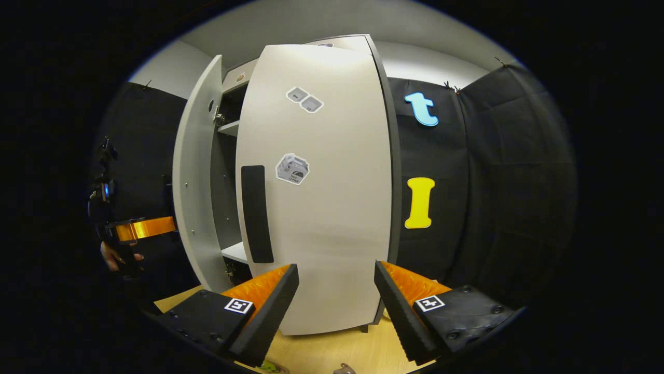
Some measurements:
Input: I need to know: is pixel (433, 197) nearer the camera than pixel (243, 280) is?
A: Yes
B: No
Output: B: No
Input: Tell me whether the shelf at pixel (235, 251) is closer to the camera than pixel (411, 180).
A: No
B: Yes
Output: B: Yes
Input: Pixel (437, 103) vs pixel (221, 198), which is nearer the lens?
A: pixel (221, 198)
B: pixel (437, 103)
Output: A: pixel (221, 198)
Input: the camera and pixel (404, 263) less than 20cm apart?
A: Yes
B: No
Output: B: No
Input: At what distance from the camera does pixel (416, 165) appear?
A: 49.3cm
B: 232.1cm
C: 22.7cm
D: 107.0cm
Output: A: 49.3cm
Input: Between the shelf at pixel (235, 251) and pixel (433, 197), how far is it?
A: 59.8cm
B: 159.2cm
C: 97.5cm
Output: A: 59.8cm
